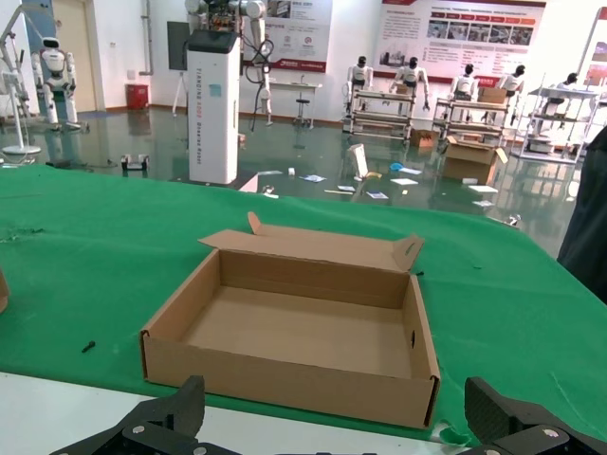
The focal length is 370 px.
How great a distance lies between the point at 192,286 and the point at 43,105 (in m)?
6.48

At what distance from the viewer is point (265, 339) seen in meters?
0.39

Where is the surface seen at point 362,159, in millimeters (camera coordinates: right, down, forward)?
(615, -754, 4004)

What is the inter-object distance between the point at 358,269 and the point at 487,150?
4333mm

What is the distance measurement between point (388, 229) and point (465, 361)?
34.2cm

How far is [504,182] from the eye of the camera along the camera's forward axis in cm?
456.8

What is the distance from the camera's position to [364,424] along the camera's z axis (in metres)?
0.30

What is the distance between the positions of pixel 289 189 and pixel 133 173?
156.5cm

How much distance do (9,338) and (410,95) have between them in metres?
7.01

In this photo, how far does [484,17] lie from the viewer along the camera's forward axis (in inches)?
237.32

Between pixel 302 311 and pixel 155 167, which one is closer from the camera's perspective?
pixel 302 311

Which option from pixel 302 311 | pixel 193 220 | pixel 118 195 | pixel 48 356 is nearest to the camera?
pixel 48 356

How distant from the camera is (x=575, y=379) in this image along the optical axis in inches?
14.66

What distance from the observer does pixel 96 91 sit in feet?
20.65

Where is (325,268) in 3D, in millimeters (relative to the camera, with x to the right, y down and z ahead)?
(24, 47, 447)

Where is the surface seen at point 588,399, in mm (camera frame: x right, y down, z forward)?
(269, 162, 350)

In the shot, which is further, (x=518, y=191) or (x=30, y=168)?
(x=518, y=191)

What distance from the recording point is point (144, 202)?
28.64 inches

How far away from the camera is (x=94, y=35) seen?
6.02 m

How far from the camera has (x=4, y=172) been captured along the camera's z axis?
833 mm

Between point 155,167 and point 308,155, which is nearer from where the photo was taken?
point 155,167

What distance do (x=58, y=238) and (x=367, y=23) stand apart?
7.01 m

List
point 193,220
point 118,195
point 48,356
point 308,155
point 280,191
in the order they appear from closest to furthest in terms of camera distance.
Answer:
point 48,356, point 193,220, point 118,195, point 280,191, point 308,155
